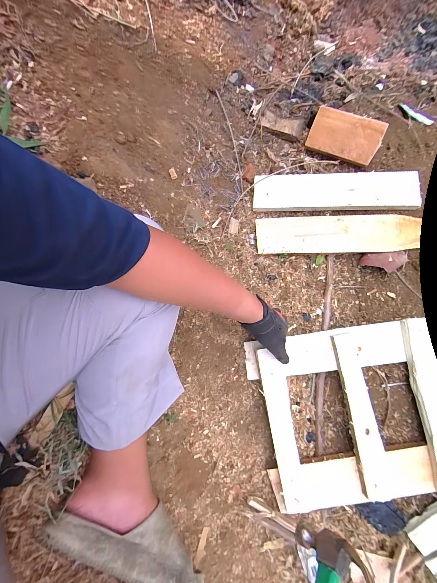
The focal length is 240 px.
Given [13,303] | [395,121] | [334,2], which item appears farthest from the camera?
[334,2]

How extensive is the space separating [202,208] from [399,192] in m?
0.48

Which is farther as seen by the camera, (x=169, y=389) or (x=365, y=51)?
(x=365, y=51)

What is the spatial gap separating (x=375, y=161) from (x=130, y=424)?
2.629ft

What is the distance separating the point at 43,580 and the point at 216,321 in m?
0.54

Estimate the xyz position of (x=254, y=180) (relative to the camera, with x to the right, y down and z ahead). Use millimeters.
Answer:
(92, -285, 609)

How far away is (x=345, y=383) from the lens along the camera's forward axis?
0.50 metres

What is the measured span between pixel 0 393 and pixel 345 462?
631 mm

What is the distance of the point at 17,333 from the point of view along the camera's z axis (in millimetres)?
309

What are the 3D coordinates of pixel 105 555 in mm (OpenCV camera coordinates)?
(-165, 384, 344)

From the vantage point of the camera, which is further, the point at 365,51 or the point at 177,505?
the point at 365,51

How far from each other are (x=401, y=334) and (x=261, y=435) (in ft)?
1.25

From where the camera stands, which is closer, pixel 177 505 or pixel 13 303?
pixel 13 303

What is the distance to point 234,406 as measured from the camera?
20.84 inches

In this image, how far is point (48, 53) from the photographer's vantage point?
0.51 meters

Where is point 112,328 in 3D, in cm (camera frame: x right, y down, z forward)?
(-15.6, 5.4, 35.0)

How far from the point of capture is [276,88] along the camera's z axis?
684 mm

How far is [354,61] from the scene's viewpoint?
0.70 meters

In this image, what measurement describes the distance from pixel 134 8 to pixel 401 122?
2.416ft

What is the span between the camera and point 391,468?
1.640 feet

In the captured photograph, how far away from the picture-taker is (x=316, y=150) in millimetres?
616

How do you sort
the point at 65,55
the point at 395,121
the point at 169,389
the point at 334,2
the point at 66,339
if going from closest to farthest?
the point at 66,339, the point at 169,389, the point at 65,55, the point at 395,121, the point at 334,2

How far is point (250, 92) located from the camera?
669mm
